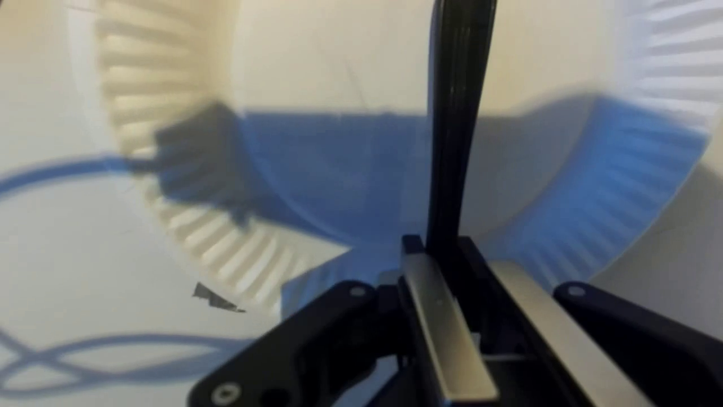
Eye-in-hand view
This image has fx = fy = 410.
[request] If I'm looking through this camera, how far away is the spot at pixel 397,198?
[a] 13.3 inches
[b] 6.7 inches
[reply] b
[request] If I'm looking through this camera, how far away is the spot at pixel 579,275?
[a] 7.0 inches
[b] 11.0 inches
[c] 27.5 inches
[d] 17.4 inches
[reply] a
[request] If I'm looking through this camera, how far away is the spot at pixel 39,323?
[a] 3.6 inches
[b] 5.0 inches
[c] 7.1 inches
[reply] c
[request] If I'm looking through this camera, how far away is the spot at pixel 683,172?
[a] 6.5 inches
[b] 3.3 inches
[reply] a
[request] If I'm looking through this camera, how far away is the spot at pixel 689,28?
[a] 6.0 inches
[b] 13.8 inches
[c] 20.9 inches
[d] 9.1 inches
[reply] a
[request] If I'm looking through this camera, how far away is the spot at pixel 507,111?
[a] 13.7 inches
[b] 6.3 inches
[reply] b
